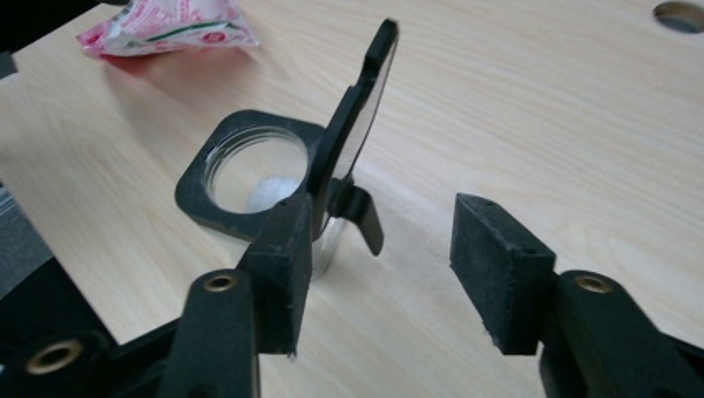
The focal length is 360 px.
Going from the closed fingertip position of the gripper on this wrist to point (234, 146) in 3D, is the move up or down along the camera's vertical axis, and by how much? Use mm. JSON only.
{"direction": "up", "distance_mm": 36}

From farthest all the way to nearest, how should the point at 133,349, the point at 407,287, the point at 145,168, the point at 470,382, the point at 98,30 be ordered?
the point at 98,30 → the point at 145,168 → the point at 407,287 → the point at 470,382 → the point at 133,349

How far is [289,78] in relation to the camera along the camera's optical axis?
0.34 metres

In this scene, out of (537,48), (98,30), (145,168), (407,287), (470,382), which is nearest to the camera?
(470,382)

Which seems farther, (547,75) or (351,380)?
(547,75)

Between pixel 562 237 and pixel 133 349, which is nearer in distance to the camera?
pixel 133 349

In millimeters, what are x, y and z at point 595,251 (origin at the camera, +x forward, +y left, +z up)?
(236, -160, -35)

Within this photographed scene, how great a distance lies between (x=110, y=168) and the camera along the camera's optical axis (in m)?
0.31

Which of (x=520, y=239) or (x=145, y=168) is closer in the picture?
(x=520, y=239)

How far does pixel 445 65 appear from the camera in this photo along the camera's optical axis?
1.092 ft

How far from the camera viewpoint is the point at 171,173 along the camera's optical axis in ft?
0.99

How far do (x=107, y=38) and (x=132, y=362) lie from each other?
0.41 meters

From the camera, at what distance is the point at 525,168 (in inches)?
10.69

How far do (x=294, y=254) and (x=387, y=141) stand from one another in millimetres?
231

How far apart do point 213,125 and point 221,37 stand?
0.261 ft

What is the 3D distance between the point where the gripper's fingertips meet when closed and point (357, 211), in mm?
81

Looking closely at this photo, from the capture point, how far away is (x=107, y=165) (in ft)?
1.03

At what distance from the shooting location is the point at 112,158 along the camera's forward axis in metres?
0.32

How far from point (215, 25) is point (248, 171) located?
14.1cm

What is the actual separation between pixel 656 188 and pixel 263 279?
0.30 meters

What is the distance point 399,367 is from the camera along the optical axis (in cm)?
21.3

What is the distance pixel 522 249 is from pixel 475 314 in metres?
0.17

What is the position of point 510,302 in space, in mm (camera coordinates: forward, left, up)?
(74, -33, -21)

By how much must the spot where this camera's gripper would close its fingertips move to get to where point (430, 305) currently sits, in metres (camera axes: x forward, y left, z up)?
(0.116, -0.042, -0.062)

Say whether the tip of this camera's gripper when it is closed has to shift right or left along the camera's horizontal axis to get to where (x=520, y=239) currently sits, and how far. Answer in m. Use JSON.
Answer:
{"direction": "right", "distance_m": 0.027}

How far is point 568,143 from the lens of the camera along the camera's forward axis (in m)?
0.28

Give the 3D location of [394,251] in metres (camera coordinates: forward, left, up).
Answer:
(0.249, -0.030, -0.036)
